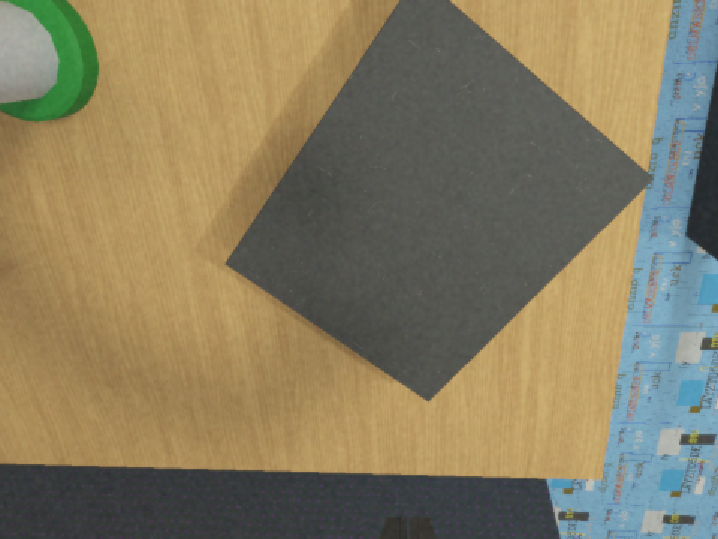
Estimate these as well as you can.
Q: Work out how far the box @ x=434, y=199 is from the camera's viewpoint.
A: 32.9 cm
Q: Range to point x=669, y=499?
A: 128.7 cm
Q: Could you estimate how far point x=521, y=241 is from the camera?
A: 33.1 cm
Q: which is deeper point x=664, y=168 or point x=614, y=223
A: point x=664, y=168
